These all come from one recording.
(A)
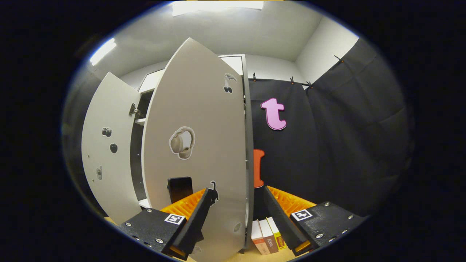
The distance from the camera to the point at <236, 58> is 44.3 centimeters.
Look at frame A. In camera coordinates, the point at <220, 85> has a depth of 26.3 centimeters.
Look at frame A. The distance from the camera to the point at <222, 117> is 25.6 centimeters.
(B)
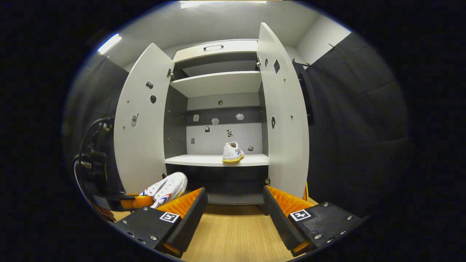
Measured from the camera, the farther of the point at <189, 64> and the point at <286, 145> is the point at <189, 64>.
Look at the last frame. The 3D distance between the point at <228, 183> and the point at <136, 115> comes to 61.7 centimeters.
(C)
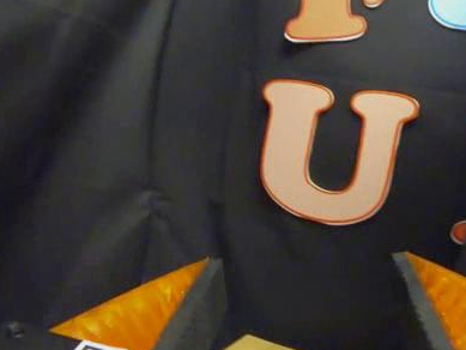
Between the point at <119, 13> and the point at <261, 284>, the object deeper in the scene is the point at <261, 284>.
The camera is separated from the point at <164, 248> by 91.6 centimeters.
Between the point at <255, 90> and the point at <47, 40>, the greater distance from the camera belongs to the point at <255, 90>.
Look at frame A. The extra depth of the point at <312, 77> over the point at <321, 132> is 49.3 centimeters.
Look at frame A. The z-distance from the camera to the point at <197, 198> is 11.5 centimeters.
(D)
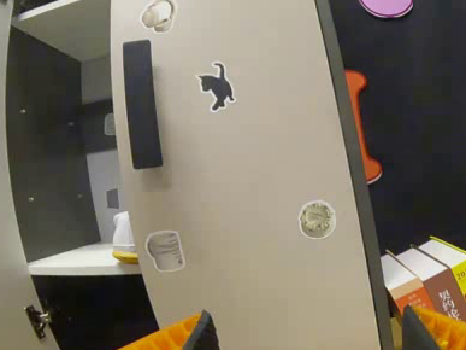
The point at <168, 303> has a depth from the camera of 43.7 centimeters.
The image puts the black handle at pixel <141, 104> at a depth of 38.0 centimeters.
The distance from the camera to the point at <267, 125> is 42.9 centimeters.
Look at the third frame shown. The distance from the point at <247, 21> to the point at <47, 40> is 46.3 centimeters.
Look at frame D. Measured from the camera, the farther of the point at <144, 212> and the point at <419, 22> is the point at <419, 22>.
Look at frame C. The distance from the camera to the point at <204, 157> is 88.7 centimeters.
